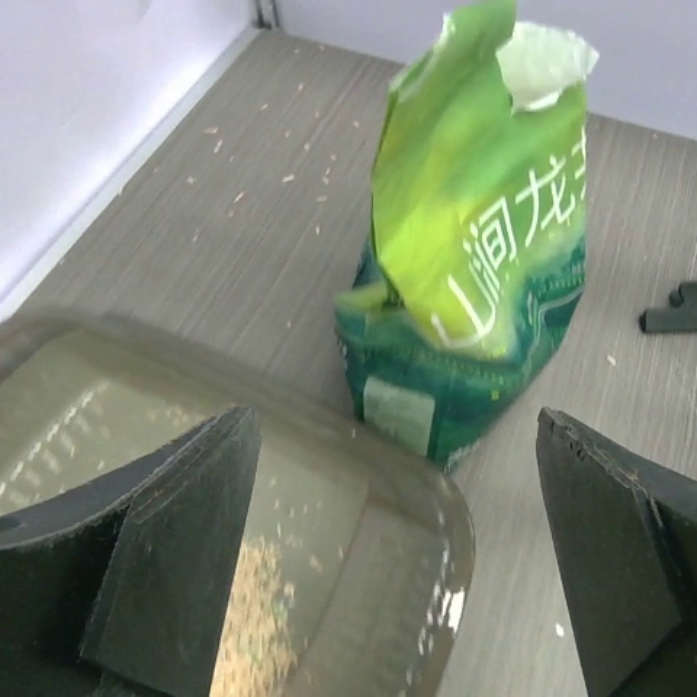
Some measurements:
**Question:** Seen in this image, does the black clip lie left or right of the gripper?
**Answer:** right

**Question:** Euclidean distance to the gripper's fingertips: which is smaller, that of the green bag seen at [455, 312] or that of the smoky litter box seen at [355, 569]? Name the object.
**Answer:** green bag

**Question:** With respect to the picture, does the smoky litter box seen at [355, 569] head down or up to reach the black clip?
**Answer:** up

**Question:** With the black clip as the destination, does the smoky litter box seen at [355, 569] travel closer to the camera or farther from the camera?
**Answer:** farther

